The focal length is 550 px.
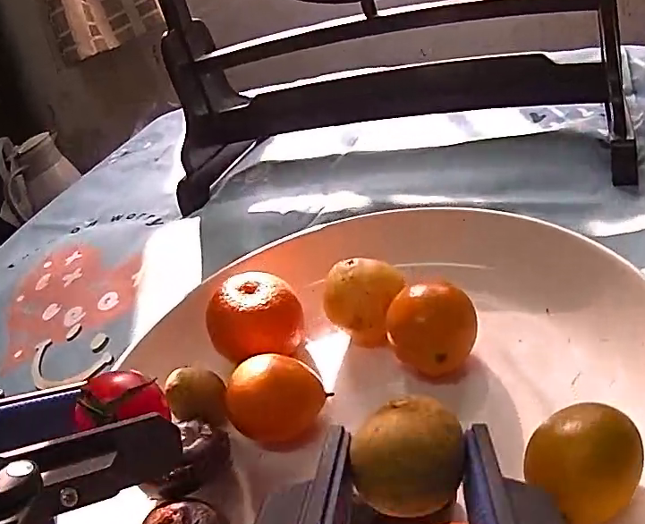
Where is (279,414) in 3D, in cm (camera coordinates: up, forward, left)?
(-5.9, 20.8, 1.8)

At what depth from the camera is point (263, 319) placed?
24.2 centimetres

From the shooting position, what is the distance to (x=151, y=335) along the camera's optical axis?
26.7 centimetres

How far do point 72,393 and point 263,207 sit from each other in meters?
0.247

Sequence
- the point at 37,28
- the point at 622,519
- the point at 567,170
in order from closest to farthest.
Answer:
the point at 622,519 < the point at 567,170 < the point at 37,28

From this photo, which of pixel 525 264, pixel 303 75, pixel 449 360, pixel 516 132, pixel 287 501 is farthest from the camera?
pixel 303 75

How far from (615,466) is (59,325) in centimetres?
36.5

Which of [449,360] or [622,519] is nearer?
[622,519]

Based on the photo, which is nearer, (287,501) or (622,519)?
(287,501)

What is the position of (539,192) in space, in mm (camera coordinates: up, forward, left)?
(44, 317, -132)

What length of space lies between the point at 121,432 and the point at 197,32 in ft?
1.354

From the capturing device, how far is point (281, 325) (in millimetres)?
244

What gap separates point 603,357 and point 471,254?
8.6cm

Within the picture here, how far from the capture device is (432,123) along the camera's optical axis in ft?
1.463

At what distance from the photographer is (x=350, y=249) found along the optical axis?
29.0 centimetres

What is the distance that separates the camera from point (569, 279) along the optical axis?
0.737 ft

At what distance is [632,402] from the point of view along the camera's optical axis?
0.176 metres

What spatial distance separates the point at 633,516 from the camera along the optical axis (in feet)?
0.465

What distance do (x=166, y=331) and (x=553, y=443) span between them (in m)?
0.193

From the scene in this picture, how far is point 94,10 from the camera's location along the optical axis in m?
1.037

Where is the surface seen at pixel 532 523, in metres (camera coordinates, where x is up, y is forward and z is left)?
(-0.044, 0.081, -0.035)

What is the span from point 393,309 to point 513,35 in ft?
2.749

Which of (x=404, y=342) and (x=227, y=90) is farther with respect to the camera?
(x=227, y=90)
